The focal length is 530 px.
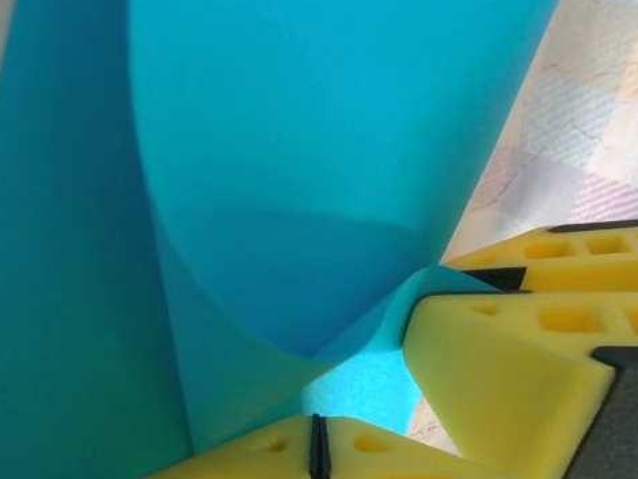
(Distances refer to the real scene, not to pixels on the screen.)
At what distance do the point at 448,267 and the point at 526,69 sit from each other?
0.147ft

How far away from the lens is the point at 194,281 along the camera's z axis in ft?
0.199

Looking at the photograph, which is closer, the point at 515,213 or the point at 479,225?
the point at 479,225

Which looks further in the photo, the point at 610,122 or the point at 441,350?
the point at 610,122

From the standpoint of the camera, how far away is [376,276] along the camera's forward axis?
0.315 ft

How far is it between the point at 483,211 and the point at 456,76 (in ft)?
0.172

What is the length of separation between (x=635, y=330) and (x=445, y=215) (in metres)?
0.040

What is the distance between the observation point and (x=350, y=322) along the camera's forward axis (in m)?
0.094

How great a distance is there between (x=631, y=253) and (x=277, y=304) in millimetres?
79

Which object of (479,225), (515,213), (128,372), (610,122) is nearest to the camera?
(128,372)

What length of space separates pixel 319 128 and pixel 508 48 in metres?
0.052

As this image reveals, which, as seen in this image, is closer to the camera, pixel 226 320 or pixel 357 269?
pixel 226 320

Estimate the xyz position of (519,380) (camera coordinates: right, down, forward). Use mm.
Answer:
(31, 22, 82)

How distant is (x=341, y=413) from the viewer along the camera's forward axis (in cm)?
10.0

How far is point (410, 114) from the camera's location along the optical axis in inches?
3.26

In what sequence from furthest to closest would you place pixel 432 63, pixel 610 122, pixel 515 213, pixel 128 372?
pixel 610 122, pixel 515 213, pixel 432 63, pixel 128 372

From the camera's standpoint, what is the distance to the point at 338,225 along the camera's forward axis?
0.080 meters

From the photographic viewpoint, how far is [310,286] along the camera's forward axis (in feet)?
0.263

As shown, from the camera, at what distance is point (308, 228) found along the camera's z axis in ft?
0.243

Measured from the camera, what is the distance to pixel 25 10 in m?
0.036

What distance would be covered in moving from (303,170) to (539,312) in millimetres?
51

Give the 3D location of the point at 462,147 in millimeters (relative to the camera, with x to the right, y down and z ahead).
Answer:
(28, -18, 103)

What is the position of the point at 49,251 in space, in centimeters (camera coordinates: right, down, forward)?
(-2.3, 0.1, 4.5)
